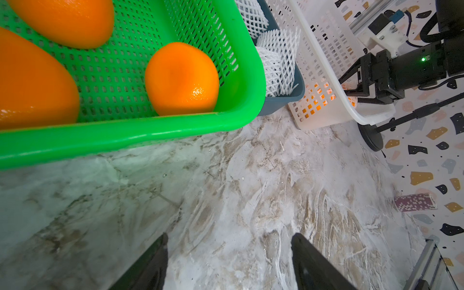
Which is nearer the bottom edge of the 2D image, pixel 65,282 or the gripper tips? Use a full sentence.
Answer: Pixel 65,282 is closer to the bottom edge than the gripper tips.
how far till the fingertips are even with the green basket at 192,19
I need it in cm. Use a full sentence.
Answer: The fingertips would come level with the green basket at 192,19 after a forward move of 17.9 centimeters.
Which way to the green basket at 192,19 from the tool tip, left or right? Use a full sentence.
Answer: Relative to the end effector, the green basket at 192,19 falls on the left.
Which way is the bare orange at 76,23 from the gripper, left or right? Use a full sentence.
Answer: To line up with the bare orange at 76,23, the gripper must shift left.
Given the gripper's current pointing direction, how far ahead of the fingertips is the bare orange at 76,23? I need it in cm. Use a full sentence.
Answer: Depth-wise, along the approach, the bare orange at 76,23 lies in front of the fingers by 10.4 centimeters.
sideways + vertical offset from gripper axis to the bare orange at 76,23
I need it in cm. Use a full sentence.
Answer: Aligning the claw with the bare orange at 76,23 in the gripper's frame takes 12.7 centimeters to the left and 11.6 centimeters up.
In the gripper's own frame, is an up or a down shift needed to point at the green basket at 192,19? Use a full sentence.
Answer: In the gripper's frame, pointing straight at the green basket at 192,19 requires the gripper to move up.
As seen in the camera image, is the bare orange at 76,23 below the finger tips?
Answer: No.
